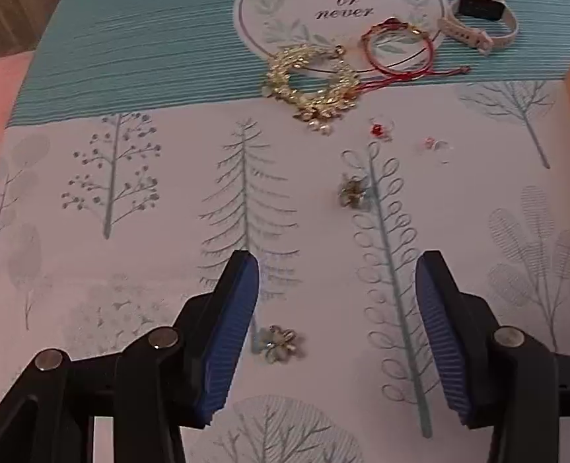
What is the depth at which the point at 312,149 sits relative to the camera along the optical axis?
0.273m

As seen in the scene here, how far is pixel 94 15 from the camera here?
0.362 m

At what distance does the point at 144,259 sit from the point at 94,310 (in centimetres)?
5.0

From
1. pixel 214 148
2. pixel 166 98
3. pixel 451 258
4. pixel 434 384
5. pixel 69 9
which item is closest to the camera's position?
pixel 434 384

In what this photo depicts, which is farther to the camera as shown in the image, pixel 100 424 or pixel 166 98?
pixel 166 98

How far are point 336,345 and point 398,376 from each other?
0.040 metres

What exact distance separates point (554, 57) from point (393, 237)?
0.239m

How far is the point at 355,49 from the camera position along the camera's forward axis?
0.303 metres

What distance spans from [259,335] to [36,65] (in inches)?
13.73

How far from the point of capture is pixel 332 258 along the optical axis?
24.4 centimetres

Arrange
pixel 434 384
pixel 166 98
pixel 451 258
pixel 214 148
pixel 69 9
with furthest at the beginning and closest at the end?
pixel 69 9 → pixel 166 98 → pixel 214 148 → pixel 451 258 → pixel 434 384

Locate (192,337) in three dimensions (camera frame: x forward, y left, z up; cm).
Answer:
(8.7, 2.1, -2.4)

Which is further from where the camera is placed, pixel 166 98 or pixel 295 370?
pixel 166 98

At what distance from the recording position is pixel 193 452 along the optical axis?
210 millimetres

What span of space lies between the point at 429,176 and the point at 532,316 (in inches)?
4.58

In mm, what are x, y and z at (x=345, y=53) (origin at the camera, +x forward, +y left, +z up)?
(303, -48, 143)

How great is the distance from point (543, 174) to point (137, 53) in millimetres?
356

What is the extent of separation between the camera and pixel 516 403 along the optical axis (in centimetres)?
5.9

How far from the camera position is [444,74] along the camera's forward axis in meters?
0.286

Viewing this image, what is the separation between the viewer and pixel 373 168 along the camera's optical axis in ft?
0.861

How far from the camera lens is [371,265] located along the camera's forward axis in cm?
23.9

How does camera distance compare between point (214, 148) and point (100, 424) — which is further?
point (214, 148)

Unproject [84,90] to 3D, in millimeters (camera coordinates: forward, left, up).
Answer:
(318, 185, 116)
